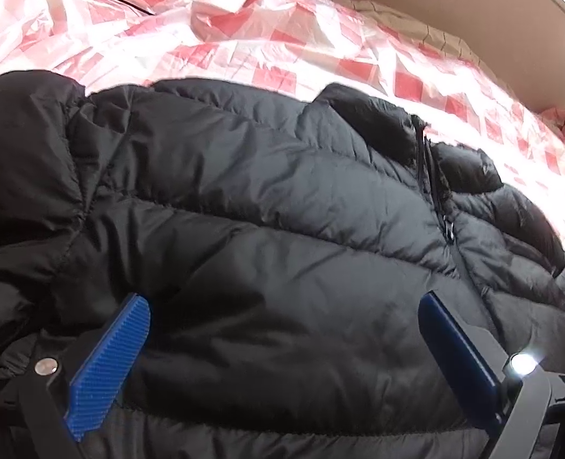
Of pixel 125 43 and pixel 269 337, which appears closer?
pixel 269 337

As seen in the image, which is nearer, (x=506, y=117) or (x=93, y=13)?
(x=93, y=13)

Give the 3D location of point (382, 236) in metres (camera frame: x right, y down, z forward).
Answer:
(0.061, 0.005, 0.196)

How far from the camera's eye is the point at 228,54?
0.376m

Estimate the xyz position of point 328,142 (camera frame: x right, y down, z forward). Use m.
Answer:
(0.037, -0.070, 0.255)

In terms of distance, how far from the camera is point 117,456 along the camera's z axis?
0.077 meters

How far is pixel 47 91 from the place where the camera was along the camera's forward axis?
0.484 ft

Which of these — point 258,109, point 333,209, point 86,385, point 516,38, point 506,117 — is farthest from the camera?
point 516,38

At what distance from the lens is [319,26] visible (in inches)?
18.26

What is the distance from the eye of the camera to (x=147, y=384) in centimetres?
10.0

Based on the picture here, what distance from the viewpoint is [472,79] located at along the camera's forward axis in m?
0.560

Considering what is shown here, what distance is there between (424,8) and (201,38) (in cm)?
71.2

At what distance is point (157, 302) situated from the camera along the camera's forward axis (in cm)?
12.8

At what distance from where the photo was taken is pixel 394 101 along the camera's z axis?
1.483 feet

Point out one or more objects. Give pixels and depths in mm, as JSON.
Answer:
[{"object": "black puffer jacket", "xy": [260, 220], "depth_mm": 170}]

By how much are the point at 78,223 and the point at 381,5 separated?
90.7 centimetres

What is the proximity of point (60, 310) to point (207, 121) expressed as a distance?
5.46 inches

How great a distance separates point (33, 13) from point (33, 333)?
1.050ft
